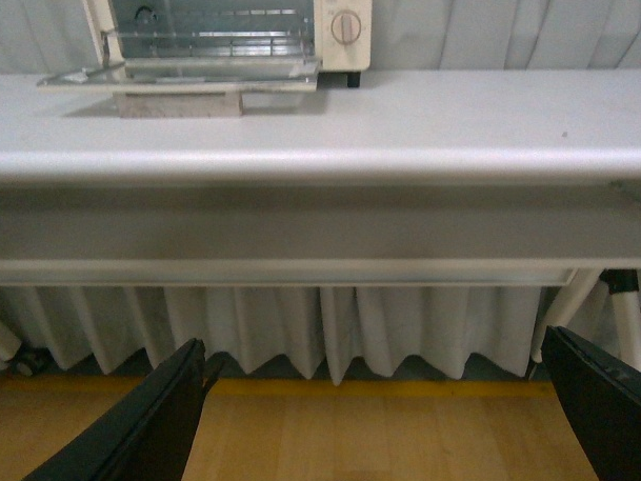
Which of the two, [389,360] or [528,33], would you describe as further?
[389,360]

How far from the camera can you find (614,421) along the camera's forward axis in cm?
7.7

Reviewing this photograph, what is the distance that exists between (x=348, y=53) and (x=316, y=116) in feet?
0.464

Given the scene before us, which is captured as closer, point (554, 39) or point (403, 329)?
point (554, 39)

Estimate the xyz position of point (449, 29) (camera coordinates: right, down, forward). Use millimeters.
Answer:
(208, -338, 671)

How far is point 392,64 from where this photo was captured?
2.220 feet

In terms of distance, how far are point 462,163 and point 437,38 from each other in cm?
40.1

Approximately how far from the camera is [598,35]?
0.690 m

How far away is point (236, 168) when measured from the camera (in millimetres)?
378

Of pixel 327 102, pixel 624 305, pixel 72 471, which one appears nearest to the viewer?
pixel 72 471

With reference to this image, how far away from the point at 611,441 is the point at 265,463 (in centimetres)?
89.3

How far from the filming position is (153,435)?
2.92 inches

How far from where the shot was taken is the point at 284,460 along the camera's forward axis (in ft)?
2.795

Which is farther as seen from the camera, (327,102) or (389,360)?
(389,360)

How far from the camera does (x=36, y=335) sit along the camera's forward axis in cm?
96.4

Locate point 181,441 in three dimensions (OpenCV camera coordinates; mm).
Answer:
(-29, 42, 86)

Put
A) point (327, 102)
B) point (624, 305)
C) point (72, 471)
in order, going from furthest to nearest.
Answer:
point (624, 305)
point (327, 102)
point (72, 471)

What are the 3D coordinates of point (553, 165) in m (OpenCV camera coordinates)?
(0.214, -0.069, 0.382)

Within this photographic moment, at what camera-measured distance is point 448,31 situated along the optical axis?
0.673 meters

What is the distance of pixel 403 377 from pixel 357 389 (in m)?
0.107

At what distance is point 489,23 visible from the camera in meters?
0.670

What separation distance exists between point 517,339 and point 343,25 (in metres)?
0.719

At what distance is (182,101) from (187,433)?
48.0 centimetres
